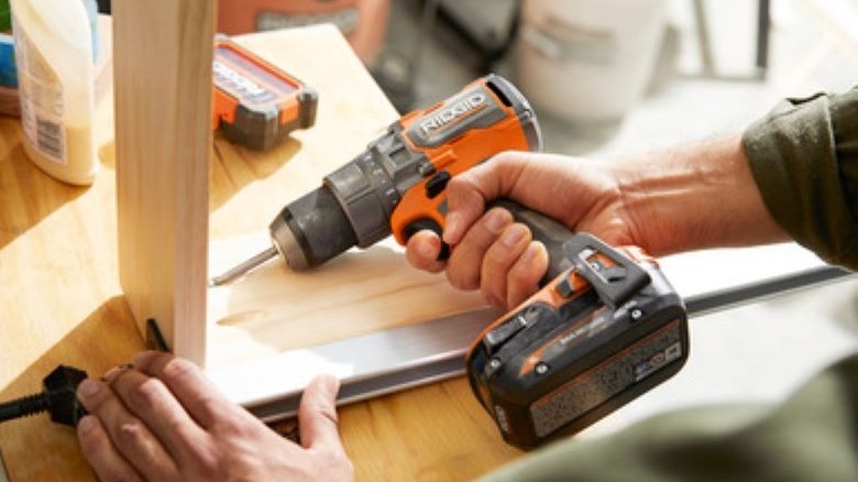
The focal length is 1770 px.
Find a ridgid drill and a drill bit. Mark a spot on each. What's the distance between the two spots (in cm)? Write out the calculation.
Ridgid drill: at (548, 332), depth ~ 99.4 cm
Drill bit: at (244, 267), depth ~ 110.4 cm
Gap across the image ~ 18.6 cm
Depth gap = 110.4 - 99.4 = 11.0 cm
Straight-line distance = sqrt(gap across the image**2 + depth gap**2) = sqrt(18.6**2 + 11.0**2) = 21.6 cm
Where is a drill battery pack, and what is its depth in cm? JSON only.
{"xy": [579, 343], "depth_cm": 98.5}
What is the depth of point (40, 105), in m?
1.108
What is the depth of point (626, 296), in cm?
99.1
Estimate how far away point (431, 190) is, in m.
1.107
